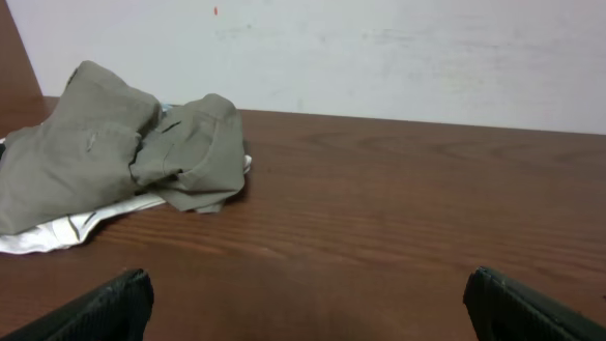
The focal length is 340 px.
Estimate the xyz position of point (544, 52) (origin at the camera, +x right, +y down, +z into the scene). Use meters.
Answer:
(0.390, -0.191, 0.526)

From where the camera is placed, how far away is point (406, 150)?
51.0 cm

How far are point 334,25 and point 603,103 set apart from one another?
0.483 metres

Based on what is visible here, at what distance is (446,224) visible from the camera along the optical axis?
0.367 m

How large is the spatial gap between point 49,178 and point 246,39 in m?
0.364

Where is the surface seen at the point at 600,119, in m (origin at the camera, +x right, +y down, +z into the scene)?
(0.527, -0.090, 0.575)

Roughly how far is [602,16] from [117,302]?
70.0cm

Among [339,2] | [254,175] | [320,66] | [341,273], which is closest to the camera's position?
[341,273]

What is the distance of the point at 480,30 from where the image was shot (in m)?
0.518

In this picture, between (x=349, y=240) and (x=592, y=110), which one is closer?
(x=349, y=240)

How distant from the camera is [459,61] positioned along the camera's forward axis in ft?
1.793

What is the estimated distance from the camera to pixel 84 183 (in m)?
0.312

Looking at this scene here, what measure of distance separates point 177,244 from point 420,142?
0.389 m

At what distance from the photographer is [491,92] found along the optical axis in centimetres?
56.9

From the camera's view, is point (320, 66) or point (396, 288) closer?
point (396, 288)

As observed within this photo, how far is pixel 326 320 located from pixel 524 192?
0.324 meters

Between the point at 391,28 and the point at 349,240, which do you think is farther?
the point at 391,28

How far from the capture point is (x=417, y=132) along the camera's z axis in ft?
1.856

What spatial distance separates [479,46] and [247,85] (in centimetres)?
39.5

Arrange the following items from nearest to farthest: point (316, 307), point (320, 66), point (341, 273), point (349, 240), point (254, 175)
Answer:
point (316, 307) → point (341, 273) → point (349, 240) → point (254, 175) → point (320, 66)

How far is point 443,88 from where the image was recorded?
1.876ft

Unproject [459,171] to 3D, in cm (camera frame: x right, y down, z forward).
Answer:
(21.8, 0.1, 46.1)

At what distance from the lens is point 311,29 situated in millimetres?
543
